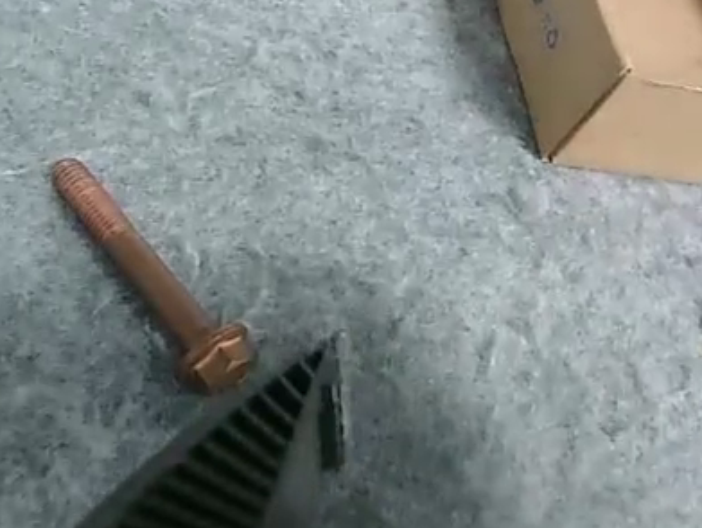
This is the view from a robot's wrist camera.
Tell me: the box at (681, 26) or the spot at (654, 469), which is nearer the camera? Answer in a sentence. The spot at (654, 469) is the nearer one.
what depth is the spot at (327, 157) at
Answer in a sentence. I'd say 26.0cm.
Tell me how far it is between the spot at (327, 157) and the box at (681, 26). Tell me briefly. Looks like 21.5cm.
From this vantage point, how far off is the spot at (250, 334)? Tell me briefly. About 21.8cm.
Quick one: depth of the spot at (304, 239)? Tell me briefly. 24.0cm from the camera.
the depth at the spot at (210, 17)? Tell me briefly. Roughly 27.3cm.
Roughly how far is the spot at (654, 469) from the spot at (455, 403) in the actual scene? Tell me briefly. Around 6.7cm, point to point.
